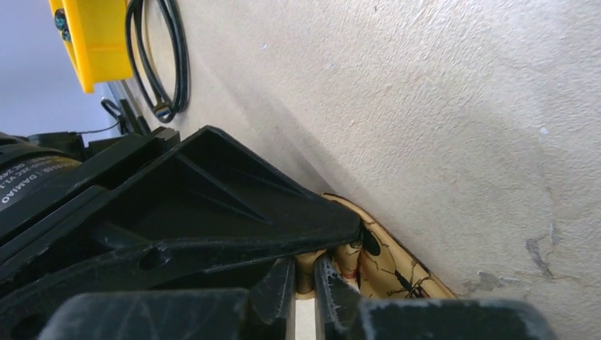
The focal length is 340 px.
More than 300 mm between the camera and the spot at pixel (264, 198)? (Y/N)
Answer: N
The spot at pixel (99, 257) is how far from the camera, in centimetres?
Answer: Maybe 10.0 cm.
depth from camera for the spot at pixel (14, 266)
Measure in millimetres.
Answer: Approximately 90 mm.
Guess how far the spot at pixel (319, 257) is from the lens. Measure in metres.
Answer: The spot at pixel (319, 257) sits about 0.136 m away.
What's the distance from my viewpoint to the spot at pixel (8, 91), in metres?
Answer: It's roughly 0.632 m from the lens.
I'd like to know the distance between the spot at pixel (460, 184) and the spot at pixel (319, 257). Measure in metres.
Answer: Straight line: 0.061 m.
